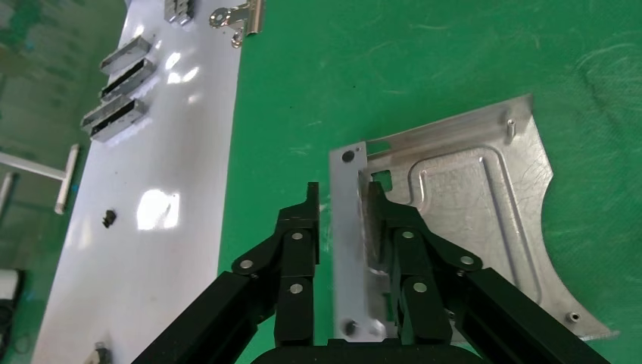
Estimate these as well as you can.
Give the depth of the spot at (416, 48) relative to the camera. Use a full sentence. The camera is separated from the spot at (416, 48) by 21.4 centimeters.
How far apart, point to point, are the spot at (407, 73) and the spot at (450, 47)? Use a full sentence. The vector from the spot at (407, 73) to the spot at (450, 47) has a length of 2.9 centimeters.
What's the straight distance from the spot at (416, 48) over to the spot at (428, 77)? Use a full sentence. From the spot at (416, 48) to the spot at (428, 77) it is 2.5 centimeters.
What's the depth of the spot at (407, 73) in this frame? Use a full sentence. The camera is separated from the spot at (407, 73) by 21.2 centimeters.
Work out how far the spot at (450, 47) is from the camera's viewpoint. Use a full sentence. The camera sees the spot at (450, 47) at a depth of 20.3 centimeters.
